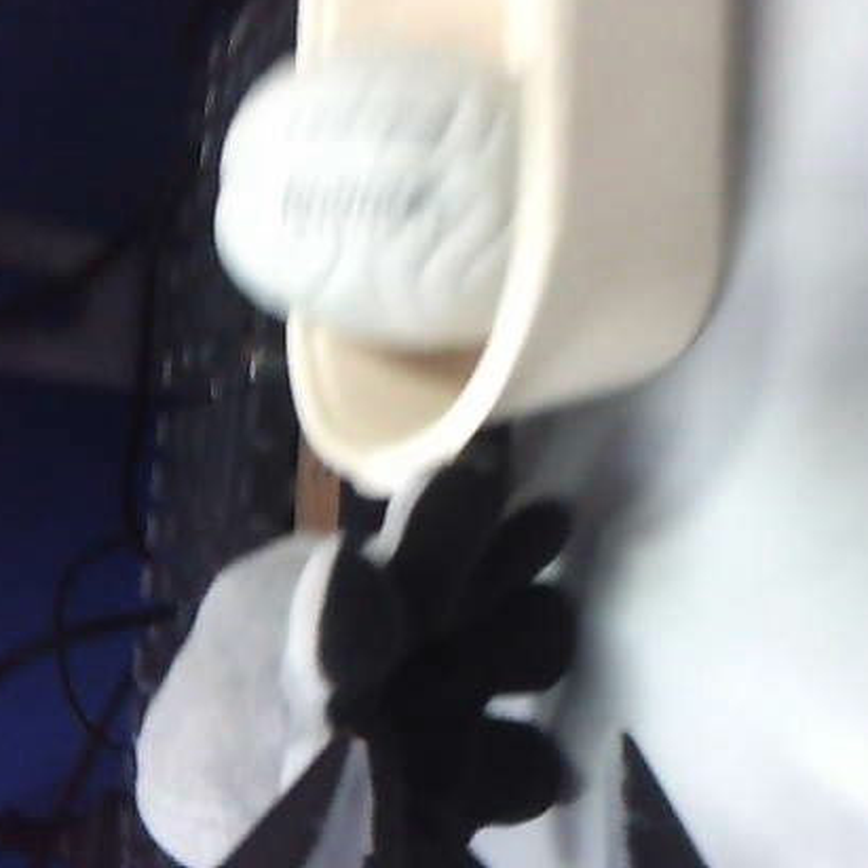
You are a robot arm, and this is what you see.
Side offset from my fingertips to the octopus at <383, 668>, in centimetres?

2.0 centimetres left

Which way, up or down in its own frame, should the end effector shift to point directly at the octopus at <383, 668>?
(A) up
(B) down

(B)

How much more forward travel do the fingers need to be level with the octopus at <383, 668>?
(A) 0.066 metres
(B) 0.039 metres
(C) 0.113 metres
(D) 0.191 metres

(B)

